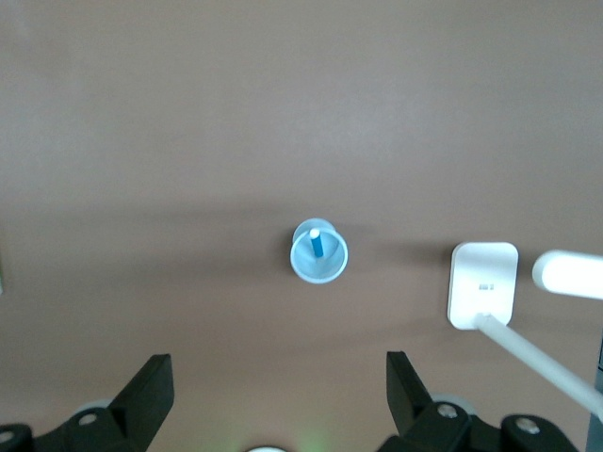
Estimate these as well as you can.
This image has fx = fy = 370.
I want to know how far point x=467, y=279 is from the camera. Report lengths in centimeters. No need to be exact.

It's roughly 67cm from the lens.

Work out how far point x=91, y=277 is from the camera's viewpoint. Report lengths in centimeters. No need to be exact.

The camera is 67cm from point x=91, y=277.

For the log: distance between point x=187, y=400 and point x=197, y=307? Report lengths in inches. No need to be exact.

Straight line: 8in.

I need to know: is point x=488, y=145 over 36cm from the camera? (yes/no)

yes

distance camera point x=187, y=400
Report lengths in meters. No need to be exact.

The camera is 0.72m from point x=187, y=400.

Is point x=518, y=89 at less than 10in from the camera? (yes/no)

no

